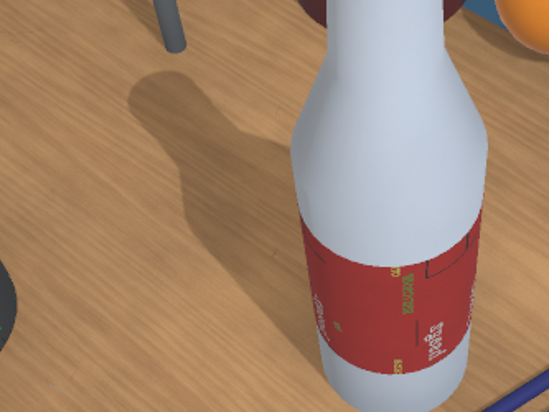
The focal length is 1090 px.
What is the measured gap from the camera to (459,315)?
1.249 ft

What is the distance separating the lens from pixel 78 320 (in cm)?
47.1

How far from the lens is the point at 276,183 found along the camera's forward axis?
50.1 centimetres

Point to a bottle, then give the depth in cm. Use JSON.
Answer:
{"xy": [388, 152], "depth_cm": 30.2}

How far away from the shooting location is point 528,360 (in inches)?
17.22

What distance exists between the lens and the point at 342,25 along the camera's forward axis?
278 mm

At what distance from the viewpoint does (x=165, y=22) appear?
53.6 cm

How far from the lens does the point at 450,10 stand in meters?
0.545
